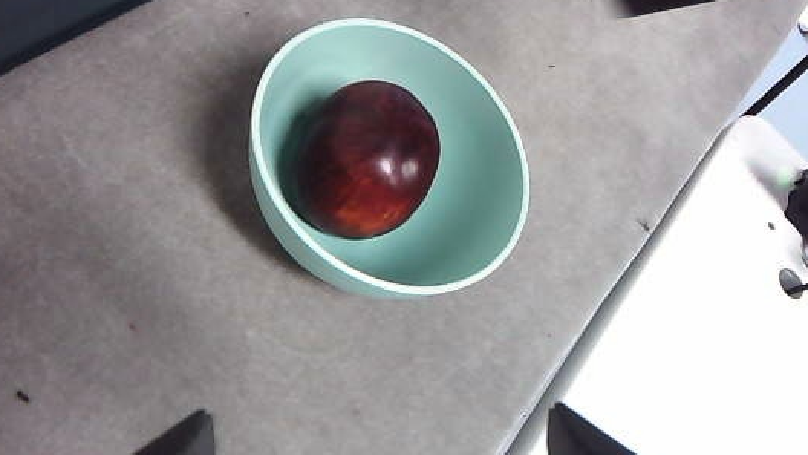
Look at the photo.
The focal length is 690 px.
Along the approach vector, what's the offset from the TCP to the bowl at [461, 232]?
Options: 184mm | 411mm | 613mm | 275mm
184mm
Checking alignment with the bowl at [461, 232]: does the arm go left or right?
Options: right | left
right
